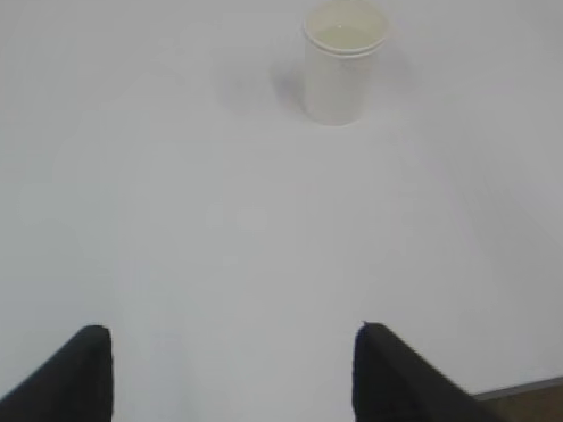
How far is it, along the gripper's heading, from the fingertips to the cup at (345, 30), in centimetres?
40.9 centimetres.
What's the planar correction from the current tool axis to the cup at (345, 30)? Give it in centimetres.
9.9 centimetres right; 5.4 centimetres up.
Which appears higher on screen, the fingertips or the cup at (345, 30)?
The cup at (345, 30).
